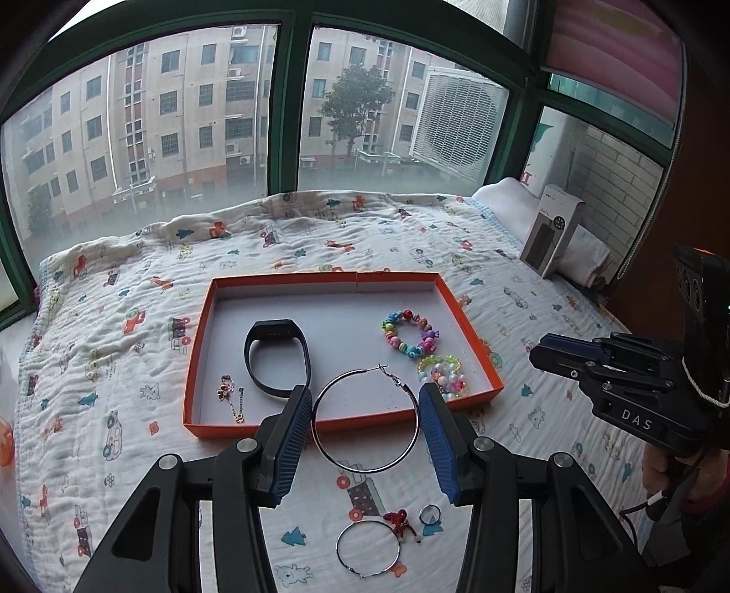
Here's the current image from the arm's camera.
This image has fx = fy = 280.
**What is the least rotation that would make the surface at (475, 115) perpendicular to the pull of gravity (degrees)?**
89

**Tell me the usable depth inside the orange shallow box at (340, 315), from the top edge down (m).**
0.03

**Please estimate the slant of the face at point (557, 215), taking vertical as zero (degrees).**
2

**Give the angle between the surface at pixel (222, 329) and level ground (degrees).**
2

